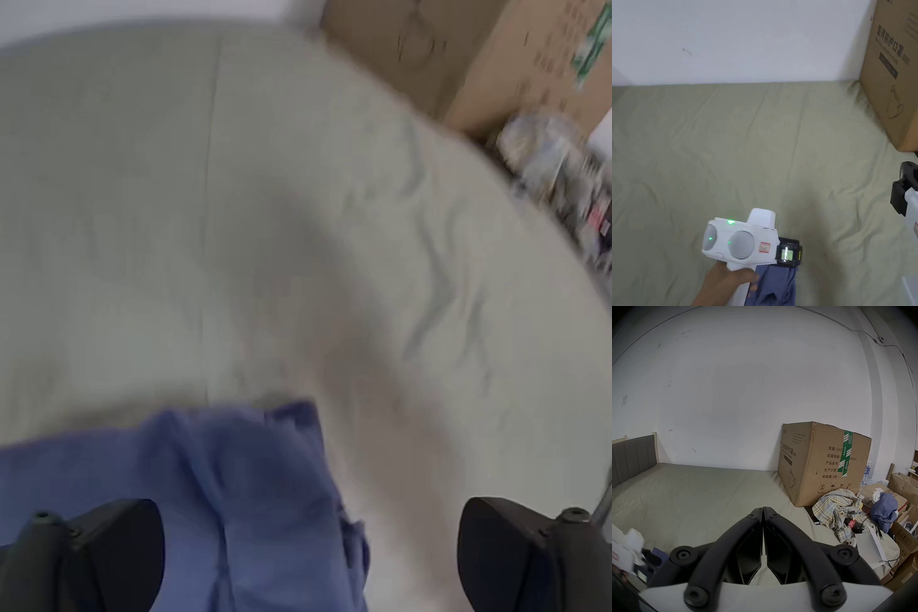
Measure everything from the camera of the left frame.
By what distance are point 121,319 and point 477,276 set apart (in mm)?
336

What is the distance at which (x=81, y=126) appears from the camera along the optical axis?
323 millimetres

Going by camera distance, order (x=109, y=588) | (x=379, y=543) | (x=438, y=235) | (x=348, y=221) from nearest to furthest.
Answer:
(x=109, y=588) < (x=379, y=543) < (x=348, y=221) < (x=438, y=235)

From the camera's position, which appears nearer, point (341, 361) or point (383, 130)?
point (341, 361)

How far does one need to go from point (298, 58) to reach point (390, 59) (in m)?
0.200

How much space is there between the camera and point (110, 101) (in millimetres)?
361

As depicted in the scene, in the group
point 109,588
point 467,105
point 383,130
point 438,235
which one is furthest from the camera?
point 467,105

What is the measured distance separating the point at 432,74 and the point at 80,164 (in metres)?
0.588

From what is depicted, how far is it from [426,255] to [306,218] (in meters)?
0.126

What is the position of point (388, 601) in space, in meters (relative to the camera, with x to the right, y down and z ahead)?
(0.050, 0.179, 0.162)

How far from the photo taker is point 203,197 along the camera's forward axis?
301 mm

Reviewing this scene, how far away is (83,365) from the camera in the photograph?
19.6cm

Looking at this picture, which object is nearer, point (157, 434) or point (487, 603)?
point (487, 603)

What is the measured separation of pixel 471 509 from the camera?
3.58 inches

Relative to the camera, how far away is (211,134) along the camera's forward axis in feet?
1.176

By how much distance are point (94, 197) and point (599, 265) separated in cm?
70.0

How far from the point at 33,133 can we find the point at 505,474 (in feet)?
1.906

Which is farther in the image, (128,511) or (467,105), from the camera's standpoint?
(467,105)

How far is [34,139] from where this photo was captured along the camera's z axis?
0.297 metres

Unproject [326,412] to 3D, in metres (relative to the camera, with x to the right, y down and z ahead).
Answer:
(0.013, 0.069, 0.224)

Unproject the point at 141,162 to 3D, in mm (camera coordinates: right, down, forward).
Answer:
(-159, -143, 309)

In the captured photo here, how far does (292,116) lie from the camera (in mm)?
427

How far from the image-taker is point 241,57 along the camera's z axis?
521 mm
